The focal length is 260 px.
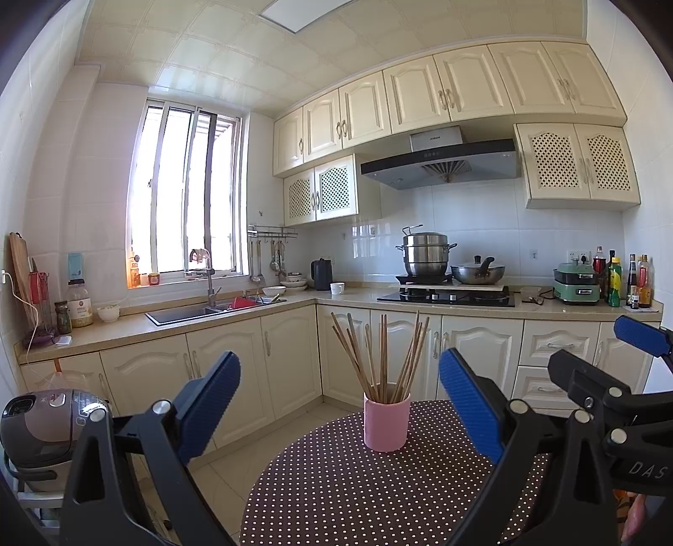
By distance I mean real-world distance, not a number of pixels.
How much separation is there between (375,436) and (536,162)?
141.6cm

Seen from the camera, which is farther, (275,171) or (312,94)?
(275,171)

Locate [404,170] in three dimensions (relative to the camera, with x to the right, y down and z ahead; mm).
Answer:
(370, -632, 1334)

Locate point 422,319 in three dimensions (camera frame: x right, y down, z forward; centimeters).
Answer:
(40.6, 18.3, 120.5)

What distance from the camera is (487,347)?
1010 mm

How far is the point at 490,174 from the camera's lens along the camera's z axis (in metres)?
1.286

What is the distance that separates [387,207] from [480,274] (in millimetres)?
984

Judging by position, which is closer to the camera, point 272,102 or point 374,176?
point 374,176

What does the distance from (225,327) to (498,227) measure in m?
1.675

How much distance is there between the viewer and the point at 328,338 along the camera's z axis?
1600mm

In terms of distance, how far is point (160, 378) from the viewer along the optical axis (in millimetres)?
852

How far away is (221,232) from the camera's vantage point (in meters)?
1.805

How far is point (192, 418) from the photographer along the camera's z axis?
0.238 ft

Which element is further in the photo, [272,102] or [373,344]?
[272,102]

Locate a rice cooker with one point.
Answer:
(46, 429)

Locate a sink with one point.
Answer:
(189, 313)

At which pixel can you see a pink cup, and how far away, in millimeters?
[387,422], 372 millimeters

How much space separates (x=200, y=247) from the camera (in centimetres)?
165.3

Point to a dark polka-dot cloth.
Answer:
[358, 496]

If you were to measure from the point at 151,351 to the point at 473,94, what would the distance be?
6.500 ft

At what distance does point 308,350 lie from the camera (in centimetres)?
158.4
